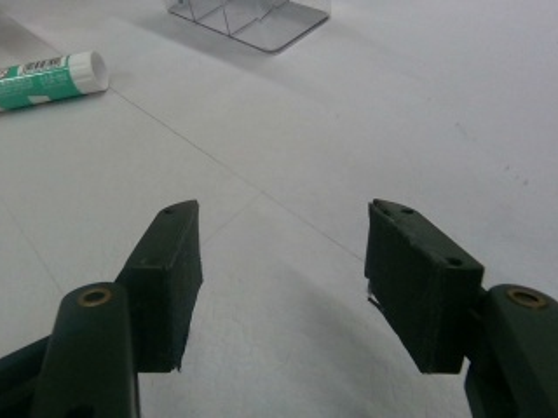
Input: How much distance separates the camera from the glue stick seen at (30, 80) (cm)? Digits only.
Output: 22.6
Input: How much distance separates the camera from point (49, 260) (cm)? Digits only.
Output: 16.5
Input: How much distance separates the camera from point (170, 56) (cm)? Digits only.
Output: 25.7
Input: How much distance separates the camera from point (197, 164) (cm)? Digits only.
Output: 19.1
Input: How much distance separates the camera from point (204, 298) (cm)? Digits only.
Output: 14.5
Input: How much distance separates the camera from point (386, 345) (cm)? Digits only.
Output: 12.9
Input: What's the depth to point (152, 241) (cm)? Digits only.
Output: 8.0
